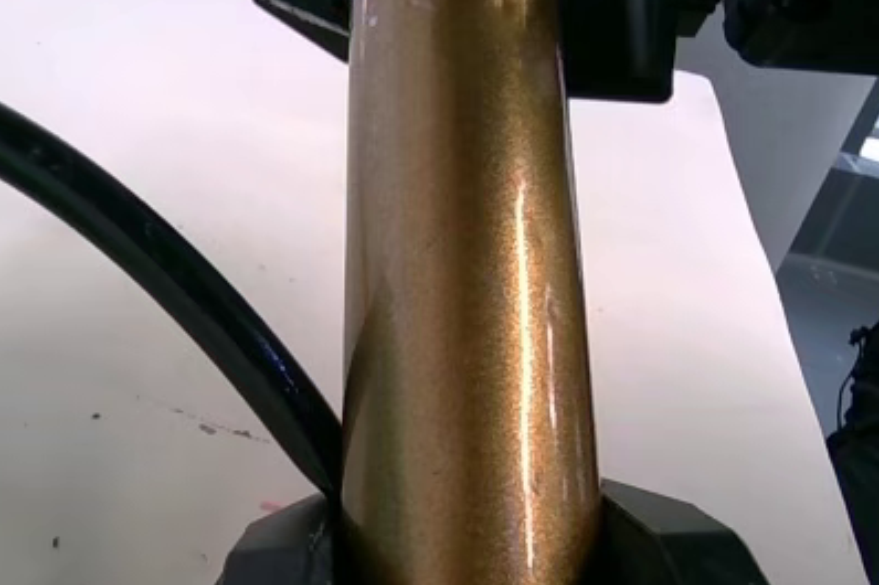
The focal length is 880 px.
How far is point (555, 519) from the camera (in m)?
0.080
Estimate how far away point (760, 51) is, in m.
0.134
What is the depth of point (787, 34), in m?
0.130
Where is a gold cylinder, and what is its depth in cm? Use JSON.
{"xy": [469, 413], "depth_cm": 8.3}
